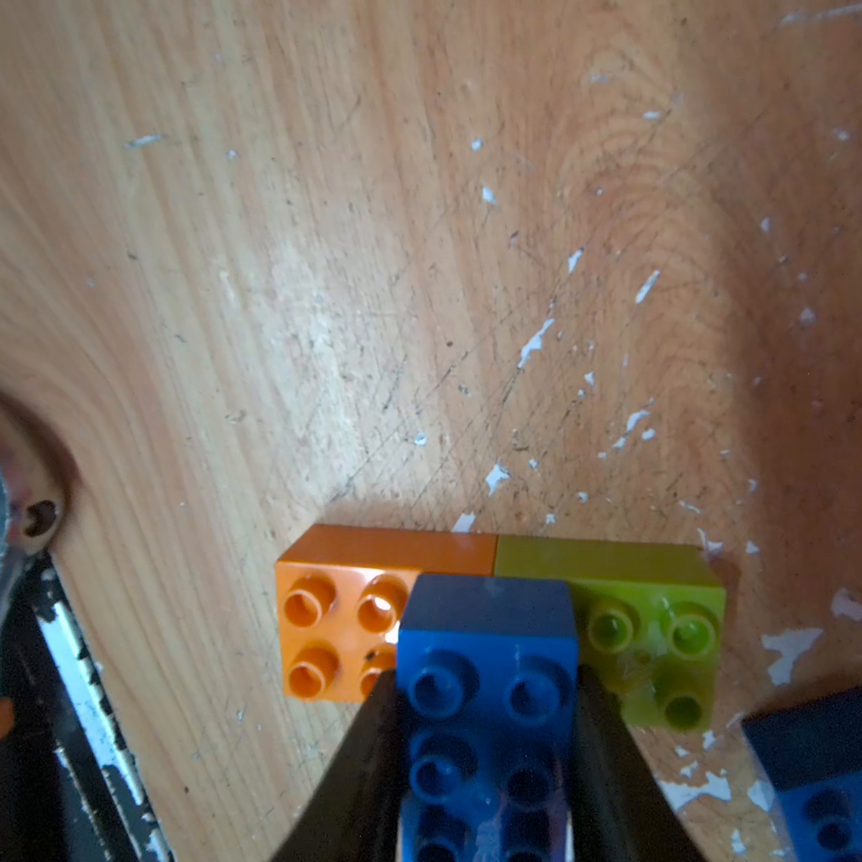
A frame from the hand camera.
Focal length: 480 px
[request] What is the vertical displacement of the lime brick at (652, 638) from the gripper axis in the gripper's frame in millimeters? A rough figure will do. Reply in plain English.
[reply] Looks like 3 millimetres up.
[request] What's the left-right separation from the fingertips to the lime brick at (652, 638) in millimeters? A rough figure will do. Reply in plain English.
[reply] About 34 millimetres to the right.
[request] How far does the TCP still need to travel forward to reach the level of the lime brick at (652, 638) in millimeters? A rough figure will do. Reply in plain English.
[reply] 11 millimetres from the fingertips.
